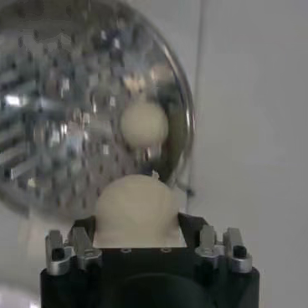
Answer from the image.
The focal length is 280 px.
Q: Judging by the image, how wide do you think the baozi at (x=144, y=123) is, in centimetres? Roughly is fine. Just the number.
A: 7
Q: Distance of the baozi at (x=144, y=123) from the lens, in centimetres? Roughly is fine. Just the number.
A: 40
